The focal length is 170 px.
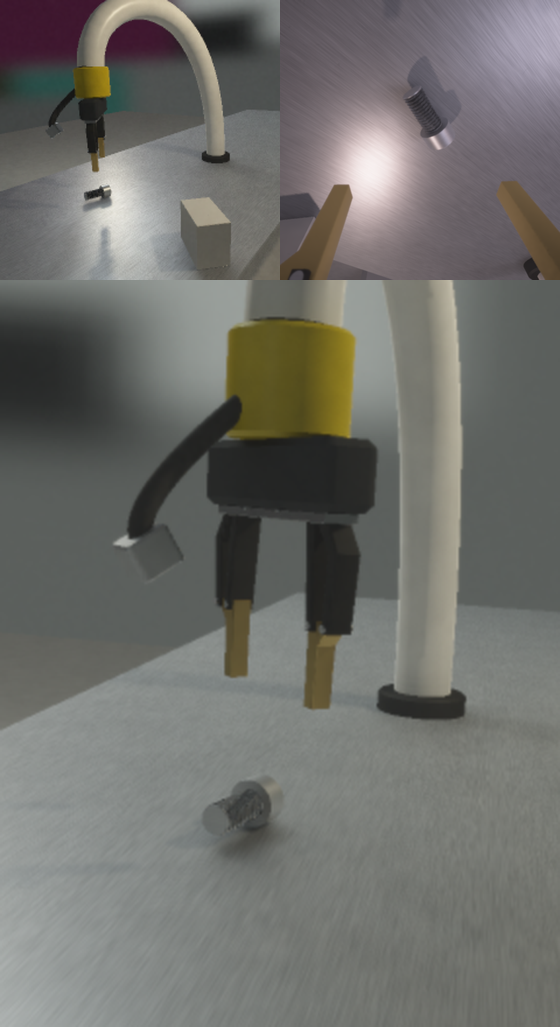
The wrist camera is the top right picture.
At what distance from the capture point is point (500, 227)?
303 millimetres

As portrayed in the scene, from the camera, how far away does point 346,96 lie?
161 mm

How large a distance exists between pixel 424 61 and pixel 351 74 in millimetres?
68

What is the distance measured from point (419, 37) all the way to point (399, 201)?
212mm

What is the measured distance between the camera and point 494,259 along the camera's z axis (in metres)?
0.365

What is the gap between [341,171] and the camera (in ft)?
0.694

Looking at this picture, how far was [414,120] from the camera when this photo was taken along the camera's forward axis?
0.181 meters

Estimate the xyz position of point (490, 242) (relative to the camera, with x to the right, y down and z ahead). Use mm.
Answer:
(130, 190, 327)

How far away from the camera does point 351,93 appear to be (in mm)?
160

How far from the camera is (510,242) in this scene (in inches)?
13.09

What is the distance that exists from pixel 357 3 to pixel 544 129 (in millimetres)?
220

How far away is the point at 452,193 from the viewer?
249 millimetres

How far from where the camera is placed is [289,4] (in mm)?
120

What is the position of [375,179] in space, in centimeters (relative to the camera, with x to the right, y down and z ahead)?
(-6.2, 5.4, 22.4)

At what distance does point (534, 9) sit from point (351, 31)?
14.5 cm

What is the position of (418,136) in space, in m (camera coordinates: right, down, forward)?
(-0.003, -0.005, 0.192)

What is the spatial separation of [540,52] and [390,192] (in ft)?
0.743
